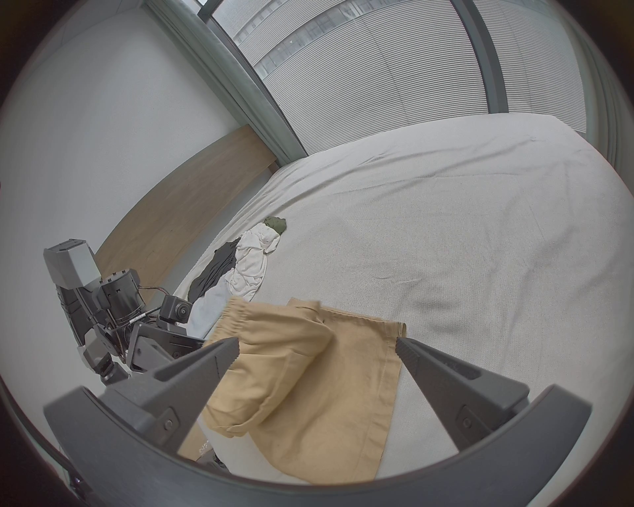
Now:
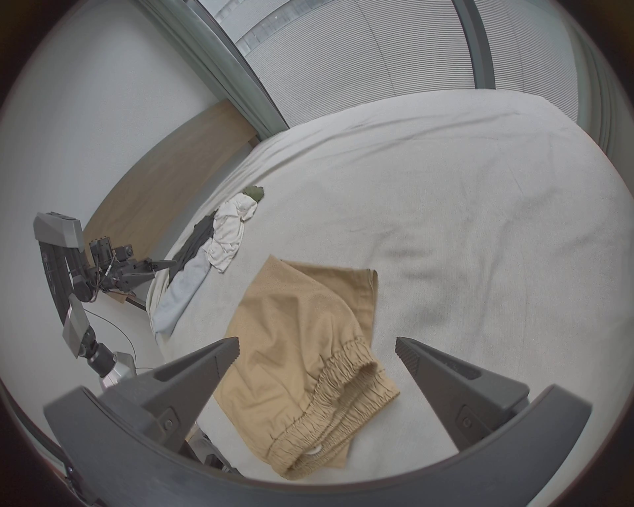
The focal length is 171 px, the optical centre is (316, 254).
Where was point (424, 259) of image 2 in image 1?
[450, 312]
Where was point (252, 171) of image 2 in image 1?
[273, 199]
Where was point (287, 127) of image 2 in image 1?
[306, 154]
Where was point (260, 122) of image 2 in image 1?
[279, 148]
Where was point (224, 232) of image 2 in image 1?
[247, 264]
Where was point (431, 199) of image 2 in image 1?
[457, 247]
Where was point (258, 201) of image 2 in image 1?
[280, 233]
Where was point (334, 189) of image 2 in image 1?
[359, 230]
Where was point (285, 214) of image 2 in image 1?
[309, 251]
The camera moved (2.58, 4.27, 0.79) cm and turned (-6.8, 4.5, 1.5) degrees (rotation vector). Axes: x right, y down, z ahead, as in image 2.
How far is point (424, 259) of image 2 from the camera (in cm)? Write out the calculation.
Same point in image 1: (450, 312)
Lens distortion: too large to triangulate
Depth by eye ≈ 19.7 cm
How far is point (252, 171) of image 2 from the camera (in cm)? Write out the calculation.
Same point in image 1: (273, 199)
Lens distortion: too large to triangulate
Depth by eye ≈ 78.7 cm
